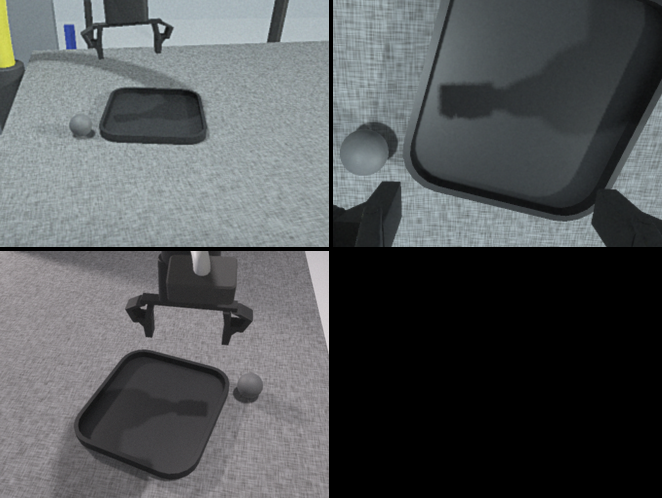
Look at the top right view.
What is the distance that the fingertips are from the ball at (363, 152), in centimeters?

about 13.4 centimeters

